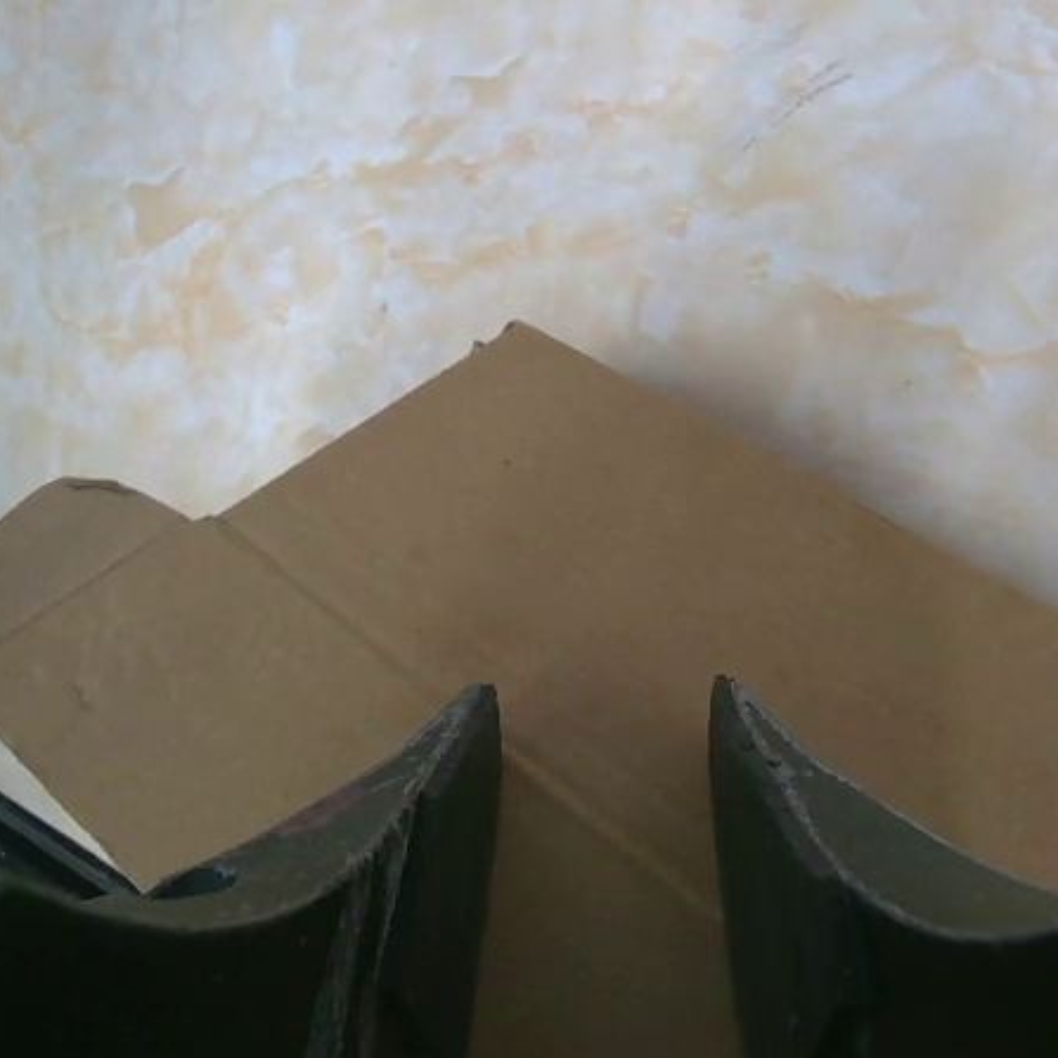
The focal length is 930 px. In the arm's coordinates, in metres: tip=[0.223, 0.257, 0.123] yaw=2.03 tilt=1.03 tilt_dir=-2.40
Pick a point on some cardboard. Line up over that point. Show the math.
Cardboard: at (543, 531)
Going straight down, the gripper lands at: (636, 699)
Error right in the picture ~ -0.027 m
Error up in the picture ~ 0.033 m
Picture right, in the arm's axes = (cos(yaw), sin(yaw)) = (cos(2.03), sin(2.03)) = (-0.443, 0.896)
Picture up, in the arm's axes = (-sin(yaw), cos(yaw)) = (-0.896, -0.443)
Move = error right * picture right + error up * picture up = -0.027 * (-0.443, 0.896) + 0.033 * (-0.896, -0.443) = (-0.018, -0.039) m
Target = tip + move = (0.223, 0.257) + (-0.018, -0.039) = (0.205, 0.218) m
Length of the move = sqrt((-0.018)**2 + (-0.039)**2) = 0.043 m
Lined up already (within 0.02 m)? 0.043 >= 0.02, so no
